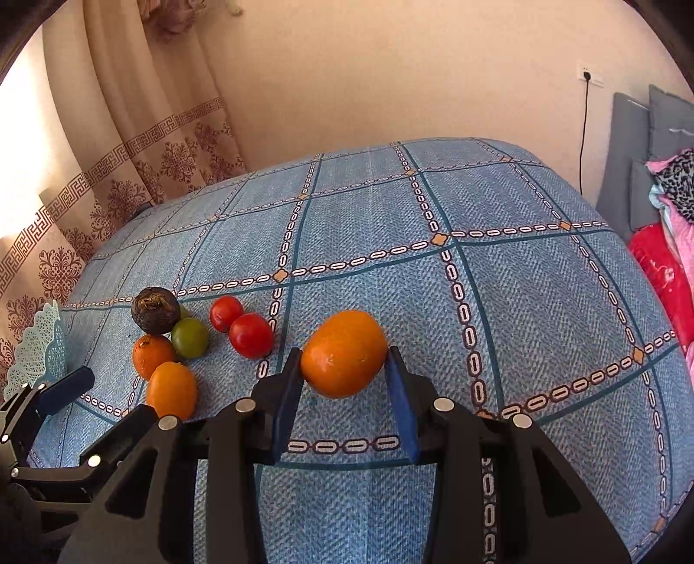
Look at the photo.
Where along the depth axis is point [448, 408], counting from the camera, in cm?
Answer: Somewhere near 7.2 centimeters.
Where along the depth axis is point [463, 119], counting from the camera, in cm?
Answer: Somewhere near 77.7 centimeters.
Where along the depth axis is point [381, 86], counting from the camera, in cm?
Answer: Somewhere near 73.6 centimeters.
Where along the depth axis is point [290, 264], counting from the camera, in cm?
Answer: Somewhere near 21.6 centimeters.
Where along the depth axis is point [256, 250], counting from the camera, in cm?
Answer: Somewhere near 24.0 centimeters.
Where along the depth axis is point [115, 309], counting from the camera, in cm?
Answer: Somewhere near 23.6 centimeters.
